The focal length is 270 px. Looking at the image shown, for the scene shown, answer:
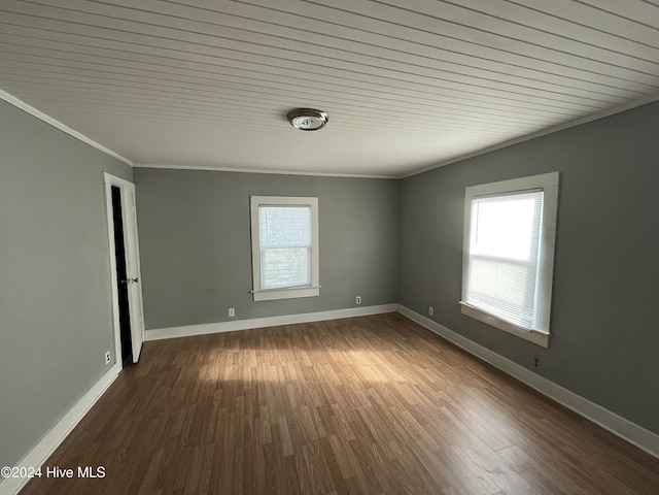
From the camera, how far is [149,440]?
189 cm

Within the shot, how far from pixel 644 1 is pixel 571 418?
260 cm

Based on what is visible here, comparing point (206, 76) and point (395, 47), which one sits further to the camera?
point (206, 76)

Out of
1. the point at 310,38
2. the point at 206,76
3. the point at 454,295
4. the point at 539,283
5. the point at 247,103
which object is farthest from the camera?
the point at 454,295

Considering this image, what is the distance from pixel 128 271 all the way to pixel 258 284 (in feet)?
5.14

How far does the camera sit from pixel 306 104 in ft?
5.71

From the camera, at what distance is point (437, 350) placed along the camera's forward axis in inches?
128

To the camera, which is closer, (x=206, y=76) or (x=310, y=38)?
(x=310, y=38)

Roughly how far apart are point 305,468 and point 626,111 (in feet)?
10.5

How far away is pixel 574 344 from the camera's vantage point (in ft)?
7.14

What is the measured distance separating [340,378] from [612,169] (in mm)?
2792

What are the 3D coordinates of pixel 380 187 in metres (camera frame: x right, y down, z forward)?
(0.85, -1.01, 4.45)

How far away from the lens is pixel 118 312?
9.45 feet

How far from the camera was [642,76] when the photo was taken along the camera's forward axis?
145 cm

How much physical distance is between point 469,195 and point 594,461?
2.42 metres

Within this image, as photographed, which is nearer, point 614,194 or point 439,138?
point 614,194

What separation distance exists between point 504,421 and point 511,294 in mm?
1163

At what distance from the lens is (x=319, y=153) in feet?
9.71

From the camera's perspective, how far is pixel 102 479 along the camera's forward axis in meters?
1.60

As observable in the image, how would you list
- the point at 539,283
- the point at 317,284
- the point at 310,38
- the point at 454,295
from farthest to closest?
the point at 317,284 > the point at 454,295 > the point at 539,283 > the point at 310,38

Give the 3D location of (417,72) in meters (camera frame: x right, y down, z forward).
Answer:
(0.46, -0.90, 1.38)

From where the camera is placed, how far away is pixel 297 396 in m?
2.38

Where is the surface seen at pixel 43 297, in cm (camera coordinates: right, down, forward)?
(-190, 33, 176)
